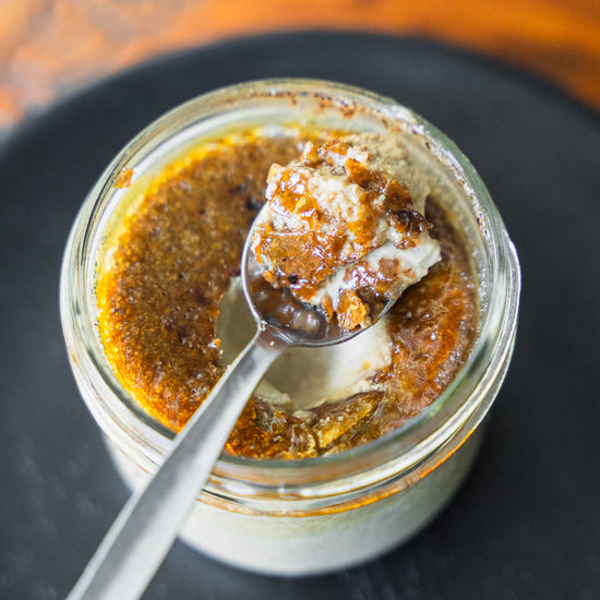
<question>Measure the straight-line distance from the custard inside jar at [310, 407] to the cracked sugar crust at [199, 275].</question>
<answer>Somewhere around 3.3 cm.</answer>
<question>the depth at the spot at [264, 298]?</question>
<answer>Estimated at 21.5 cm.</answer>
<question>Please report the distance between the lens and the custard inside jar at [310, 407].</question>
<answer>21.4 cm.</answer>
<question>What distance is the cracked sugar crust at [199, 275] from the camera at?</question>
<answer>Looks like 22.3 cm.</answer>
<question>For this image, determine the depth of the spot at [547, 206].</question>
<answer>Looks like 27.4 cm.</answer>
<question>camera to the spot at [451, 328] distance pls</question>
<answer>That's 21.4 cm.</answer>
<question>Along the viewing direction, how far away is the spot at [474, 191]?</question>
<answer>Estimated at 22.0 cm.</answer>
